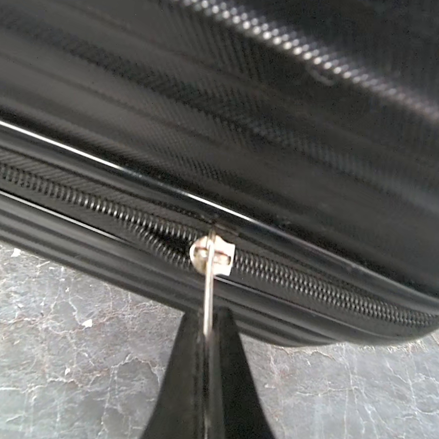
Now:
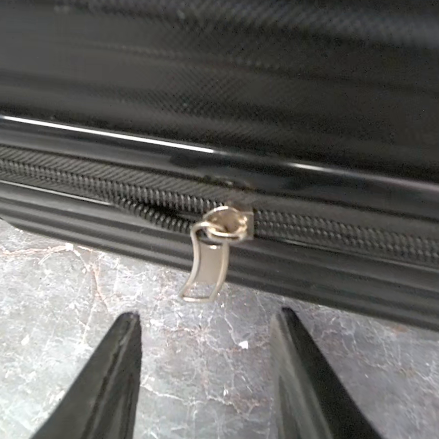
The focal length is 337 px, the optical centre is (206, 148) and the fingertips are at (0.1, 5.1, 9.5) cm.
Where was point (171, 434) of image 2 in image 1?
[5, 425]
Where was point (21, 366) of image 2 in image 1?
out of view
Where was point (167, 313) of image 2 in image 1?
[4, 307]
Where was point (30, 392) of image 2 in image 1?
out of view
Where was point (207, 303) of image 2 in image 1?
[50, 290]
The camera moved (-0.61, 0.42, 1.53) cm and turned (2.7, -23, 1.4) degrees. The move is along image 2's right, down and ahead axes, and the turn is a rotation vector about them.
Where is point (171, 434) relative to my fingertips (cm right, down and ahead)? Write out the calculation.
Same point in image 1: (5, 425)
Lens distortion: small
Corrected for the turn = (5, 425) rotated by (-2.7, 23, -1.4) degrees = (162, 416)
Parallax in y = 416 - 434 = -18 px
Pixels from centre = 416 - 148 = 268 px
Depth = (focal length · move down - pixels from centre · move ahead) / parallax = (337 · 0.42 - 268 · 1.53) / (-18) = (141.54 - 410.04) / (-18) = -268.5 / (-18) = 14.9 cm
Right of the camera ≈ -1.6 cm
Down from the camera ≈ 11.8 cm
Offset = (right, down, depth) - fingertips = (-1.6, 11.8, 14.9) - (0.1, 5.1, 9.5) = (-1.7, 6.7, 5.4) cm
Between the fingers? no
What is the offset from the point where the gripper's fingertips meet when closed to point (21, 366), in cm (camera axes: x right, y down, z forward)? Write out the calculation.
Same point in image 1: out of view, so can't triangulate
Estimated depth ≈ 16.9 cm
Right of the camera ≈ -9.3 cm
Down from the camera ≈ 10.2 cm
Offset = (right, down, depth) - fingertips = (-9.3, 10.2, 16.9) - (0.1, 5.1, 9.5) = (-9.4, 5.1, 7.4) cm
Between the fingers? no
